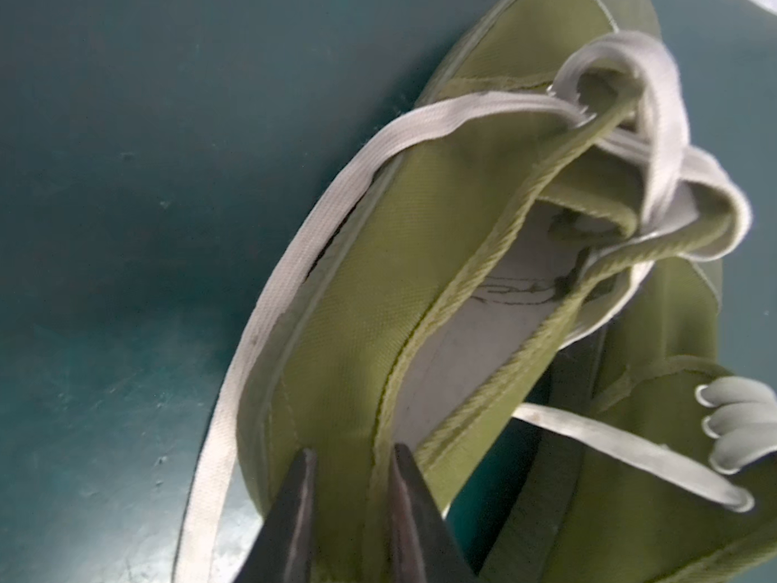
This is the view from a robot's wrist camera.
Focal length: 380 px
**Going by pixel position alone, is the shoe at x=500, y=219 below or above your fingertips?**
Above

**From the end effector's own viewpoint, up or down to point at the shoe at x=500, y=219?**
Up

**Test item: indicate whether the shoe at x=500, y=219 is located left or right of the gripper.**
Right

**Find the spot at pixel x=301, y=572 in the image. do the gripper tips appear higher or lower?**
Higher

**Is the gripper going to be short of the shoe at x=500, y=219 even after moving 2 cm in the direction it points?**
Yes

